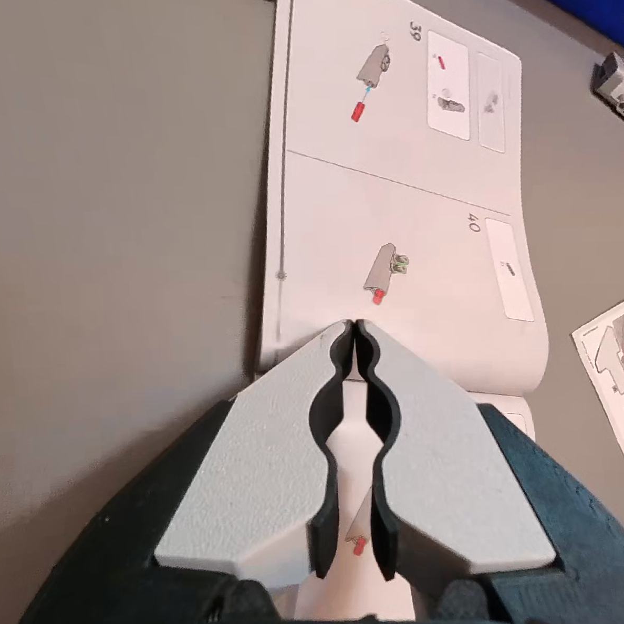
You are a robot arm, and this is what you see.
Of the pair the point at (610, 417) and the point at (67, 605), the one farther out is the point at (610, 417).
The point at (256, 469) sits 77mm from the camera.
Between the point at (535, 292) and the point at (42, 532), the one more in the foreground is the point at (42, 532).
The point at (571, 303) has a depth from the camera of 212mm.
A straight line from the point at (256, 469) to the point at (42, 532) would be 91mm long.
